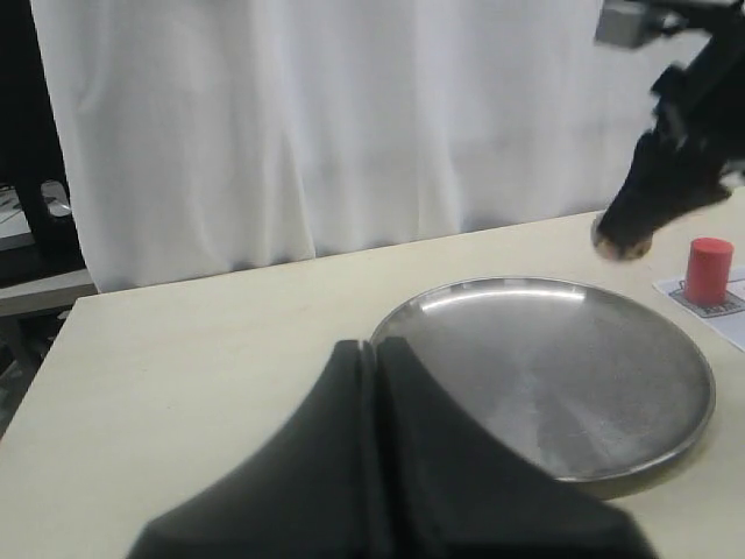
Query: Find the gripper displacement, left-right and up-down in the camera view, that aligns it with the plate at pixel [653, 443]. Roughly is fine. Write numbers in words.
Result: right by one hundred eighty millimetres, down by one hundred seventy-two millimetres
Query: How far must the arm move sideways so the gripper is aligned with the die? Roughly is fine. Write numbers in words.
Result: right by one hundred sixty millimetres
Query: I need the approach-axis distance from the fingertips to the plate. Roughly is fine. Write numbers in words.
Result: two hundred four millimetres
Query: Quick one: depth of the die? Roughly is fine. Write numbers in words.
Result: three hundred seventy millimetres
